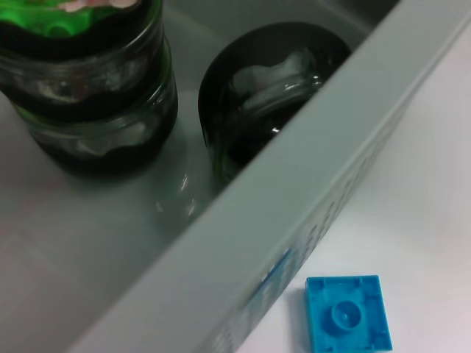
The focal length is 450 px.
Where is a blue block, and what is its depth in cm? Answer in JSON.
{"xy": [346, 307], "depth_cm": 19.6}
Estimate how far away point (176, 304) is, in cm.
5.1
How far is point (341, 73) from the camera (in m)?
0.066
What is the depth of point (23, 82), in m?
0.164
